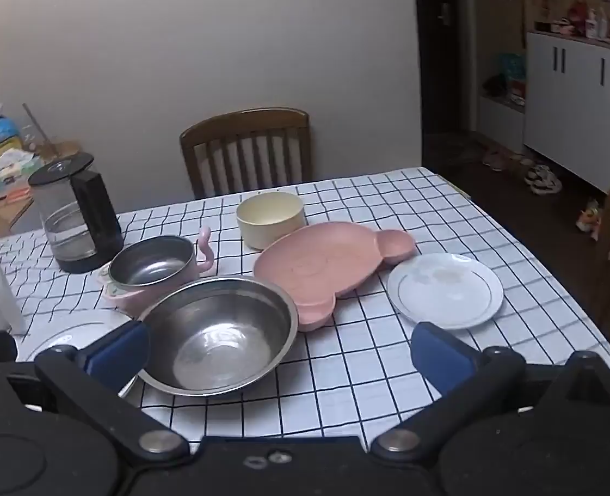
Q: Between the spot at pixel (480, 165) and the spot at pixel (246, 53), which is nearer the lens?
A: The spot at pixel (246, 53)
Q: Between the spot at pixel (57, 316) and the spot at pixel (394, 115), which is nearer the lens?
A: The spot at pixel (57, 316)
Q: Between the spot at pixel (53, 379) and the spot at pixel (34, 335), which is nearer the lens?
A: The spot at pixel (53, 379)
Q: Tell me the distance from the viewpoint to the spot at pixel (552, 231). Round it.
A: 1.9 metres
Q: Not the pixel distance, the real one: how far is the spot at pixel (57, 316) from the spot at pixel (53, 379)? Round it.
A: 0.6 metres
